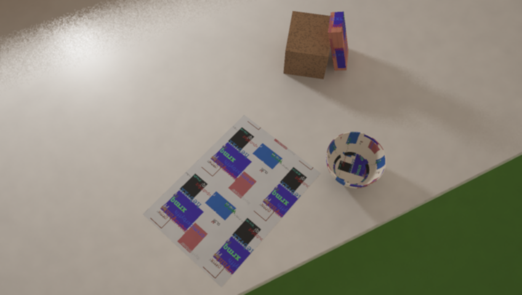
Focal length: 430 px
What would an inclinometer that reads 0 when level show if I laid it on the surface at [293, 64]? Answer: 90 degrees
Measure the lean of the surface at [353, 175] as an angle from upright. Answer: 90 degrees
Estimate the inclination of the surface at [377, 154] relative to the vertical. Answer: 19 degrees
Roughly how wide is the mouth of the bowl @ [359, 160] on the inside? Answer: 11.2 centimeters
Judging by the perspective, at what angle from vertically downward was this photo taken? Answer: 26 degrees
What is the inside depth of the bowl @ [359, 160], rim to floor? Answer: 5.7 centimeters
